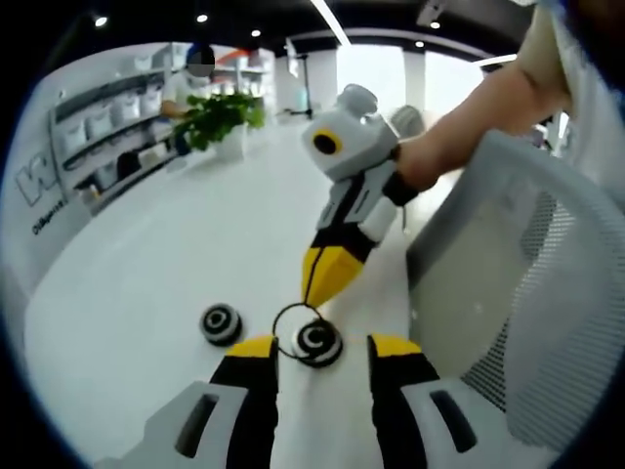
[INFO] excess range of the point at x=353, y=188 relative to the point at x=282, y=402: 0.063 metres.
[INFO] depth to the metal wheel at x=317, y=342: 0.150 metres.
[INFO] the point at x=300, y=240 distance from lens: 0.285 metres.
